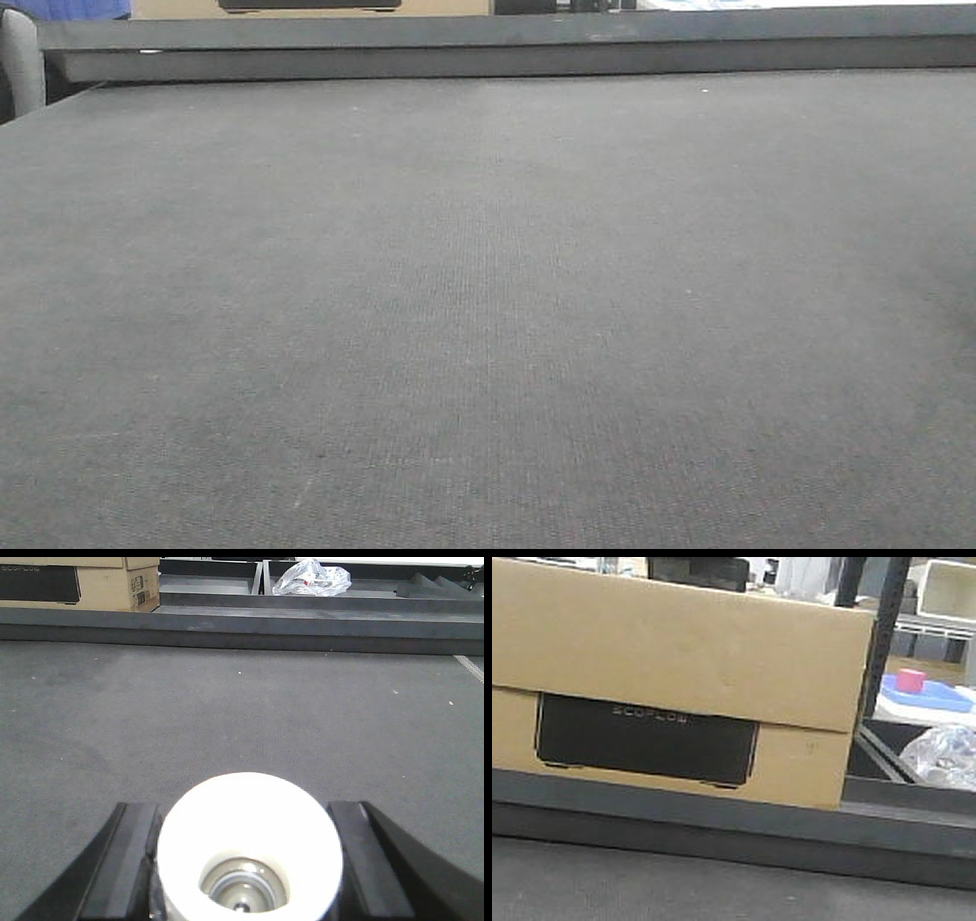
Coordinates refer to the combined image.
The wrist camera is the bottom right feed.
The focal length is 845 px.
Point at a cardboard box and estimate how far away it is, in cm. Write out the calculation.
Pixel: (650, 674)
Endpoints: (629, 782), (657, 582)
Apparent span = sqrt((657 - 629)^2 + (782 - 582)^2) = 202 px
Actual span ≈ 21.2 cm
Distance = focal length * actual span / apparent span = 845 * 21.2 / 202 = 88.7 cm
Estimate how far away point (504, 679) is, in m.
0.89
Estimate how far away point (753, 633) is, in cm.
89.1
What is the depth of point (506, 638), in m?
0.88
